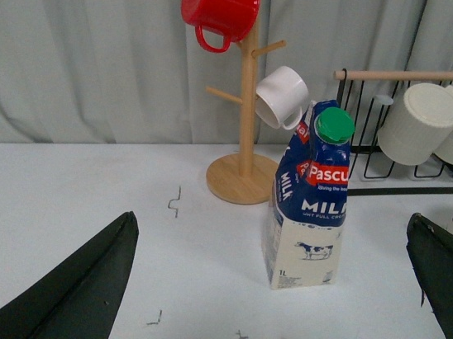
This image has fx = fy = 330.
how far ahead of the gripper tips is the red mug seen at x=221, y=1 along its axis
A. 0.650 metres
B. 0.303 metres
B
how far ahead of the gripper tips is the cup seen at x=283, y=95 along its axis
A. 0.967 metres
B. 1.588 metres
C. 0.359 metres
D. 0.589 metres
C
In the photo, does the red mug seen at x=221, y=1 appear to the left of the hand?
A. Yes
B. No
A
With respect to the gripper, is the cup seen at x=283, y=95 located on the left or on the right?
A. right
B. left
A
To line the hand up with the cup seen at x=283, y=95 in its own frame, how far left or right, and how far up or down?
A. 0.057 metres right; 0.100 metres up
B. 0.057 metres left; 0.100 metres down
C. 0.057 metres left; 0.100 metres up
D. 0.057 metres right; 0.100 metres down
D
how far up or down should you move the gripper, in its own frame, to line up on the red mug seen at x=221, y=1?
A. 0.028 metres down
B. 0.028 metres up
B
